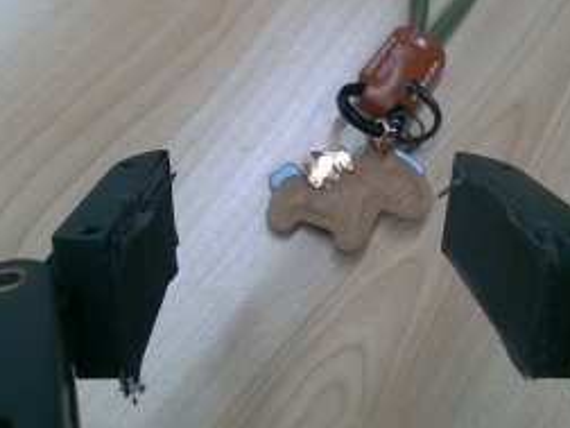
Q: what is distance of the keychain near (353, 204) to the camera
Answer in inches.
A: 6.9
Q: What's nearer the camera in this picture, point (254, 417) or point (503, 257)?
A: point (503, 257)
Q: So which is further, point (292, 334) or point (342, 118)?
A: point (342, 118)
